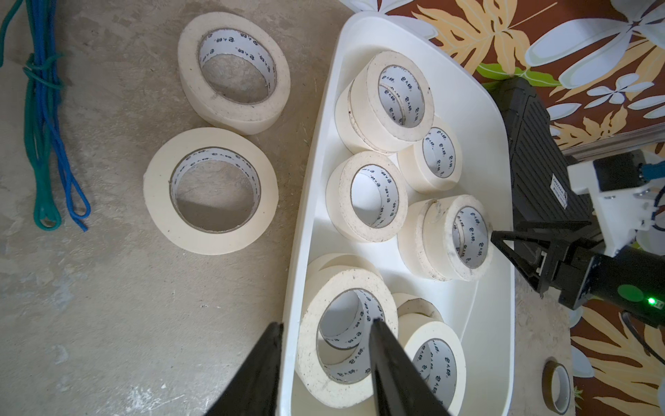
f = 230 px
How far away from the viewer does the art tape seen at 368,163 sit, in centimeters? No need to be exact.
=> Depth: 31 cm.
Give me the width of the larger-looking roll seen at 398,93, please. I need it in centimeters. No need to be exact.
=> My estimate is 14 cm.
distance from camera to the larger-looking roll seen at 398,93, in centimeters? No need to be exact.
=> Maybe 35 cm.
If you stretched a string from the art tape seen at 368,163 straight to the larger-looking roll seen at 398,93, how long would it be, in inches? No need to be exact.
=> Somewhere around 5 in.
